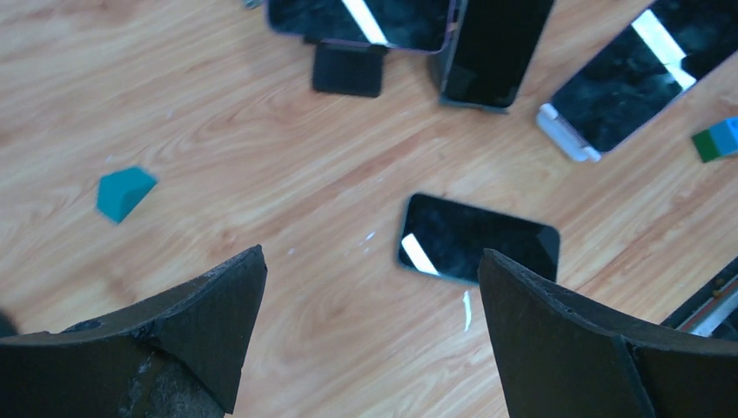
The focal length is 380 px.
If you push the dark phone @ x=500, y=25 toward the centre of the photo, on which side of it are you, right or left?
right
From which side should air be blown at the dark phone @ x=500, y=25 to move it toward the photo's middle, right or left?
right
